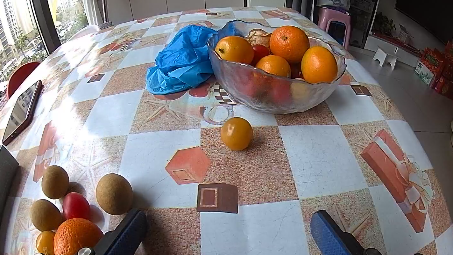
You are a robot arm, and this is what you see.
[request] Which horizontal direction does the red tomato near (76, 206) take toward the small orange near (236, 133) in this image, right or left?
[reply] Right
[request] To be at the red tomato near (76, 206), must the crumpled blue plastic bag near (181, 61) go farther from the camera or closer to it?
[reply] Closer
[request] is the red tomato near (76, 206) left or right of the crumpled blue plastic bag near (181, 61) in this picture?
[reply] Left
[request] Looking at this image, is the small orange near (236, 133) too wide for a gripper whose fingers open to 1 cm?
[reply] Yes
